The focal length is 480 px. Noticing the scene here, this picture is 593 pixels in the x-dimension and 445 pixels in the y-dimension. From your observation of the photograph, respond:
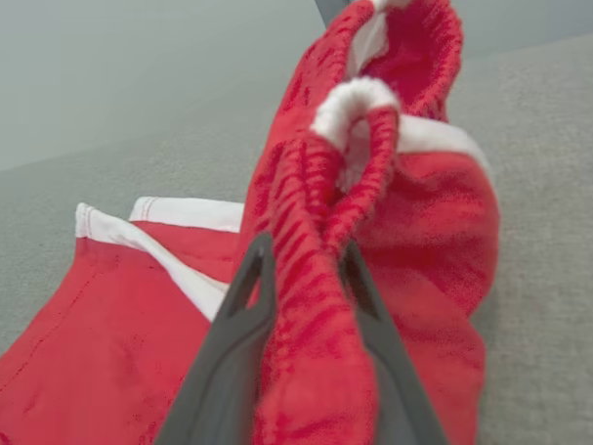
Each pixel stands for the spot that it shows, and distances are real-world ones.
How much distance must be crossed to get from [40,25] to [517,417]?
0.763 meters

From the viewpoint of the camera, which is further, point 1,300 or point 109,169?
point 109,169

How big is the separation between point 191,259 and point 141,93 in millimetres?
568

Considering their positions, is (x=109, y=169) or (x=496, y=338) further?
(x=109, y=169)

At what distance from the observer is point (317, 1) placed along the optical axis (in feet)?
1.814

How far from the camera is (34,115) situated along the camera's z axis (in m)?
0.832

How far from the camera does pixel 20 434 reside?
0.685 ft

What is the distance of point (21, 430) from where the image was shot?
0.210 m

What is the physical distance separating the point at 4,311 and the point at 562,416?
292 mm

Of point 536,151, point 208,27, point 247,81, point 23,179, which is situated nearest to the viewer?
point 536,151

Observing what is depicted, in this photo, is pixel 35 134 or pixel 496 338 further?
pixel 35 134

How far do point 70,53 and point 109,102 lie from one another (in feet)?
0.296

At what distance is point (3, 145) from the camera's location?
0.921m

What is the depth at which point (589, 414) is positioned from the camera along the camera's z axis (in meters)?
0.130

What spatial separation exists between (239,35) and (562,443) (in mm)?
586

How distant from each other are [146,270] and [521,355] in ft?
0.596

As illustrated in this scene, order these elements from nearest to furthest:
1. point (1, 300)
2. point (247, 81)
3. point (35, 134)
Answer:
point (1, 300)
point (247, 81)
point (35, 134)

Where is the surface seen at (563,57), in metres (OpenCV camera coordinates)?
(0.143, -0.089, 0.250)

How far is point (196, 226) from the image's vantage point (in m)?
0.254

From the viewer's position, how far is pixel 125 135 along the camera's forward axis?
0.807 metres

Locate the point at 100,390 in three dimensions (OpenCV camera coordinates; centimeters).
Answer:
(-8.5, 7.2, 20.5)

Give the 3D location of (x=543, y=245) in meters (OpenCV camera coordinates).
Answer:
(0.089, 0.008, 0.170)

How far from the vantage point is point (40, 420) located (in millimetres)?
209
